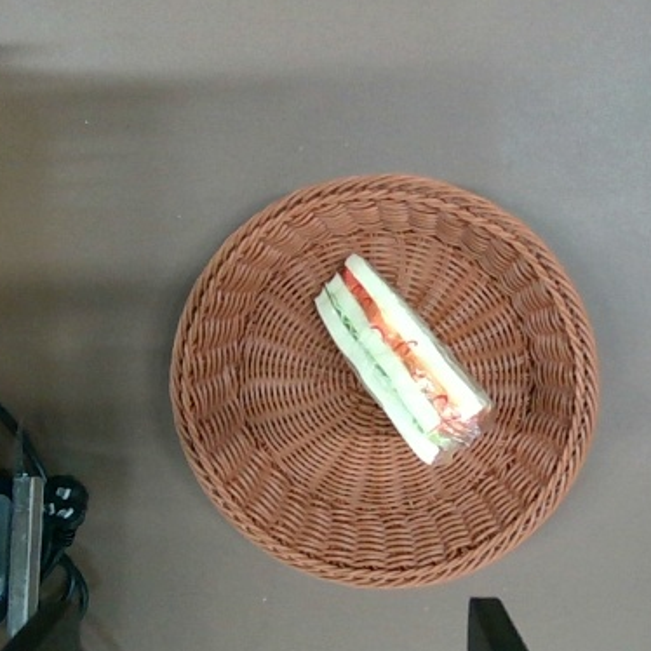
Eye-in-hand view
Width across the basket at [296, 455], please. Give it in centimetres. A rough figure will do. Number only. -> 29
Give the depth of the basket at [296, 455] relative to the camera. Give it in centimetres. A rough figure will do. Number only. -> 52
